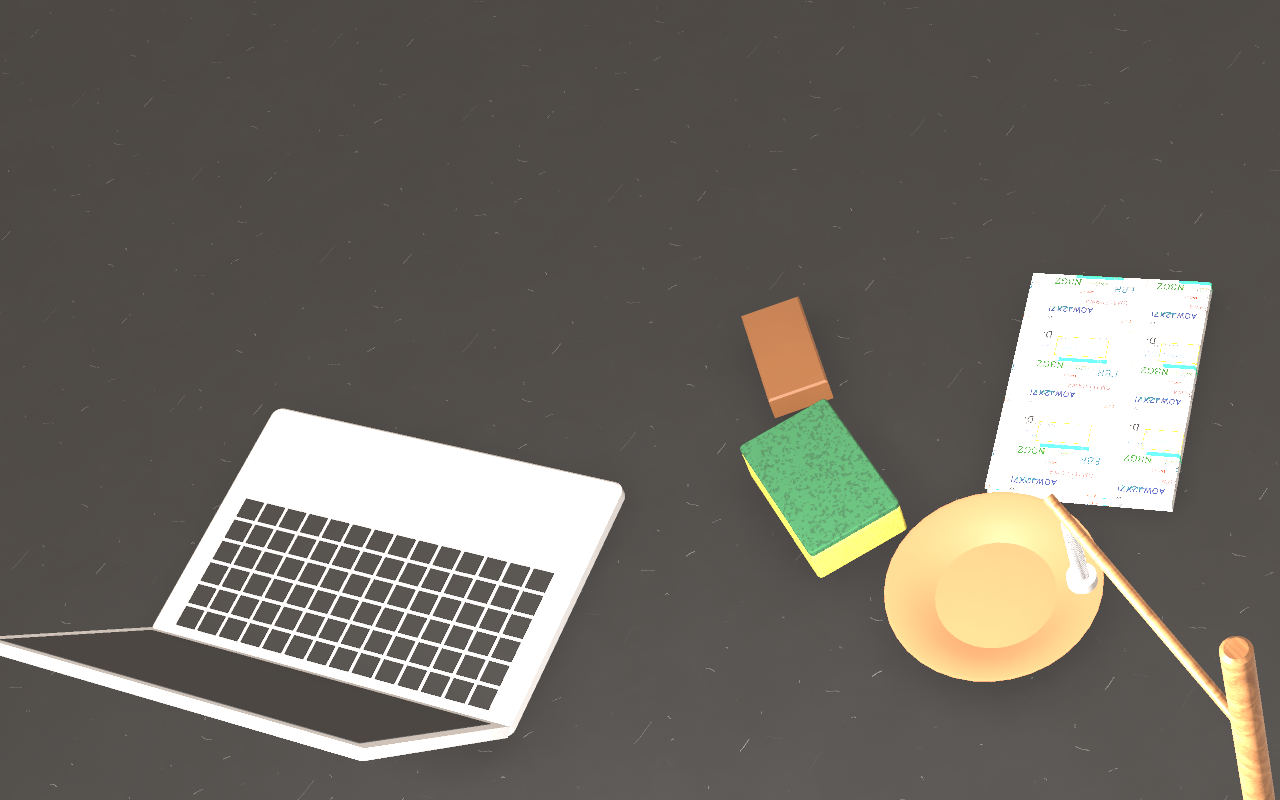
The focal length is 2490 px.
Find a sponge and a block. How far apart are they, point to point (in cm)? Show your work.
Sponge: at (823, 488), depth ≈ 168.9 cm
Block: at (786, 357), depth ≈ 177.7 cm
Gap across the image ≈ 9.3 cm
Depth gap = 177.7 - 168.9 = 8.8 cm
Distance = sqrt(gap across the image^2 + depth gap^2) = sqrt(9.3^2 + 8.8^2) = 12.8 cm
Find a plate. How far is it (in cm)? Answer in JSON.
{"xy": [987, 589], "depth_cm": 164.6}
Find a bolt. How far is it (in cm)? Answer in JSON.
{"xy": [1079, 570], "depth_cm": 122.6}
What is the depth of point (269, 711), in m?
1.566
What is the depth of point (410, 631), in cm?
173.9
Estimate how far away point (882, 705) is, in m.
1.621
